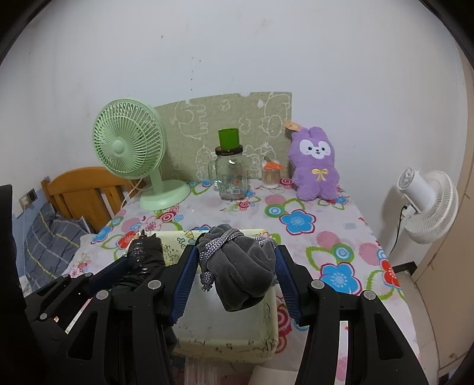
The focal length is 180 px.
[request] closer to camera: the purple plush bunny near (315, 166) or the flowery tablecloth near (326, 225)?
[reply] the flowery tablecloth
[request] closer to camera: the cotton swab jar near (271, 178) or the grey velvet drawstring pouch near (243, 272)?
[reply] the grey velvet drawstring pouch
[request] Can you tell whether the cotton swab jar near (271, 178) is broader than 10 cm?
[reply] no
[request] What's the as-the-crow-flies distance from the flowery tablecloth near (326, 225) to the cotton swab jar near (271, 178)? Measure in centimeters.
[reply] ~21.5 cm
